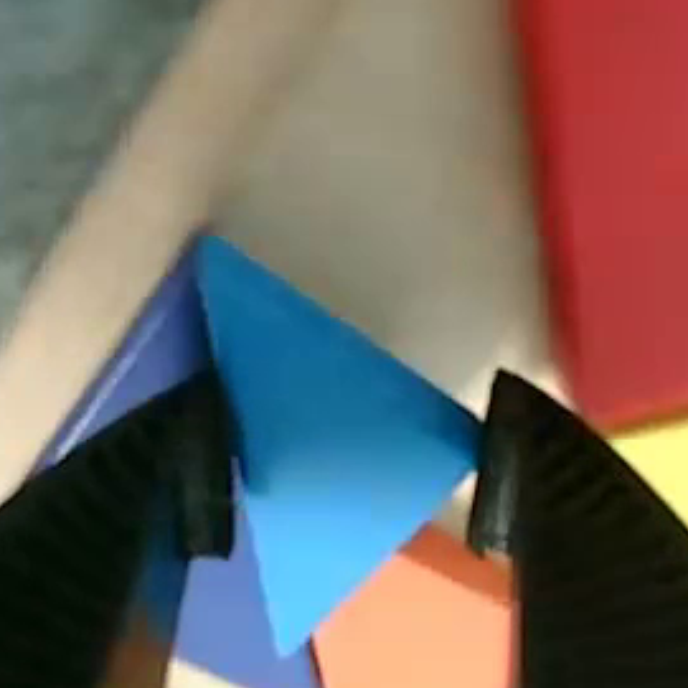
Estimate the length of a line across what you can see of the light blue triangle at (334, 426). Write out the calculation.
Physical size ≈ 2.2 cm
Opposite edges: (242, 446), (453, 402)
Apparent size = √((453 − 242)² + (446 − 402)²) = 216 px
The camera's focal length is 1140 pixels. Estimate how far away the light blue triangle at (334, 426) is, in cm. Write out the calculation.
Distance = focal length × physical size / apparent size = 1140 × 2.2 / 216 = 11.6 cm
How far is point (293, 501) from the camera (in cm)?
11.6
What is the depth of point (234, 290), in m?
0.113
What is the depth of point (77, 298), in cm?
11.7
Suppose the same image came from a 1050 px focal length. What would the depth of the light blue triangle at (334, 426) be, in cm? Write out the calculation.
Distance = focal length × physical size / apparent size = 1050 × 2.2 / 216 = 10.7 cm
